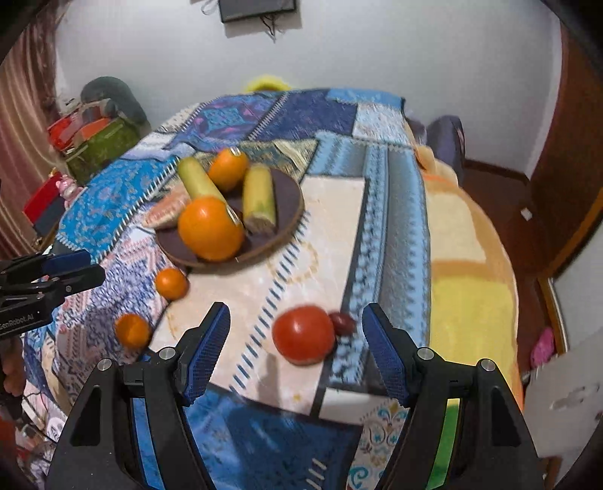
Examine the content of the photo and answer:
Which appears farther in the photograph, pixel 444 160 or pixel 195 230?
pixel 444 160

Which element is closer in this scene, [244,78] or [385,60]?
[385,60]

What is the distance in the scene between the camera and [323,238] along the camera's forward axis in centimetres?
25.4

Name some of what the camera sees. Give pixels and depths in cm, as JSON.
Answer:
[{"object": "tomato", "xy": [303, 334], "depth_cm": 15.8}]

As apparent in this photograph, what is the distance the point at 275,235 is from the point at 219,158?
0.457 ft

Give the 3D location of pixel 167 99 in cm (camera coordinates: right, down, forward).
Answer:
(-82.7, -97.4, 111.4)

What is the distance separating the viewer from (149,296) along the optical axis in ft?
0.72

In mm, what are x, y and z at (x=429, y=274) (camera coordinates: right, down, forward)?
(140, 26, 213)

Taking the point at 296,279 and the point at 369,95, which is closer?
the point at 296,279

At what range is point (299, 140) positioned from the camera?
401 millimetres

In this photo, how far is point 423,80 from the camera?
91.2 cm

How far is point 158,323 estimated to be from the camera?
198mm

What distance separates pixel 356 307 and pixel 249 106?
55.2 centimetres

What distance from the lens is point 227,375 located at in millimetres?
170

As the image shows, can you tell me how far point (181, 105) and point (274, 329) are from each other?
157.2 centimetres

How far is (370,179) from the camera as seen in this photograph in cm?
30.8

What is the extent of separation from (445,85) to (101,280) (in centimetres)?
162.2

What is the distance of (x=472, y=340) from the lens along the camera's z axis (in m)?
0.16
